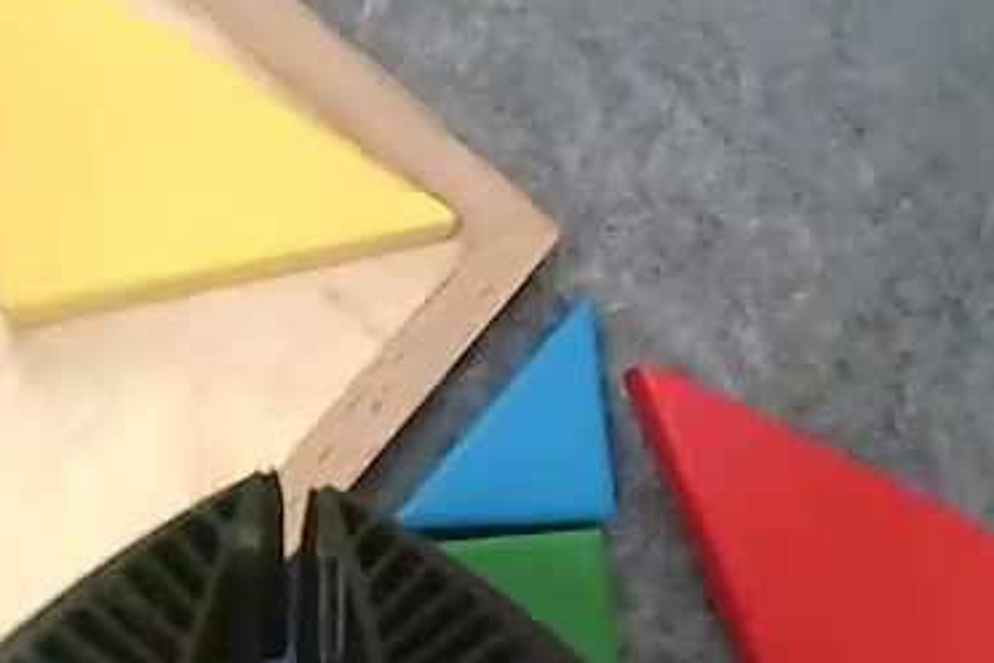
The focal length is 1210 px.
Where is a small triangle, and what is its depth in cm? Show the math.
Location: (530, 466)
Opposite edges: (490, 407), (614, 513)
Apparent size = √((614 − 490)² + (513 − 407)²) = 163 px
Real size ≈ 2.4 cm
Distance from the camera = focal length × real size ÷ apparent size = 1210 × 2.4 ÷ 163 = 17.8 cm
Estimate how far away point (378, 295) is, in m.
0.191
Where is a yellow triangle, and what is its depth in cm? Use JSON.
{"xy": [132, 167], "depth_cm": 18.5}
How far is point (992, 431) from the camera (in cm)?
20.6
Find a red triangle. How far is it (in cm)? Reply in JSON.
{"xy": [885, 621], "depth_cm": 18.4}
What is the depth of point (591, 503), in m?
0.180
